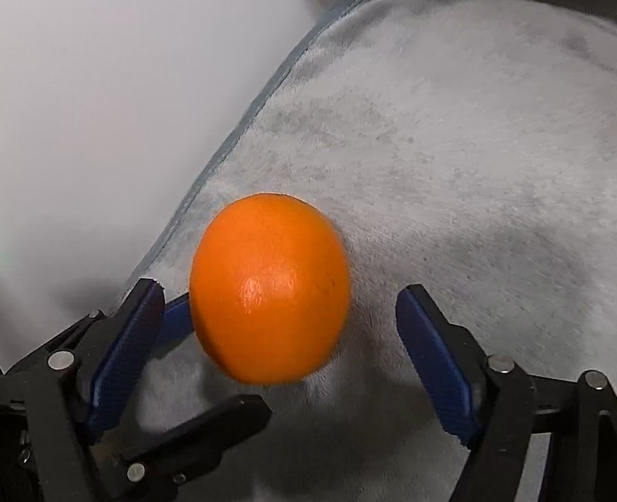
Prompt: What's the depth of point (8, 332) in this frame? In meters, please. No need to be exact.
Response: 0.19 meters from the camera.

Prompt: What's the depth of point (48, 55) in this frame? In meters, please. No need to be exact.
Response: 0.12 meters from the camera.

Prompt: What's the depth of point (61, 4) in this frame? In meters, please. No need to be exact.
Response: 0.11 meters from the camera.

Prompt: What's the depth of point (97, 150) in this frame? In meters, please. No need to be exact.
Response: 0.17 meters from the camera.

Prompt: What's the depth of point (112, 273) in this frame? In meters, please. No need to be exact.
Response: 0.22 meters from the camera.

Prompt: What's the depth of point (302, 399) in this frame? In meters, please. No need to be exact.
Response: 0.15 meters from the camera.

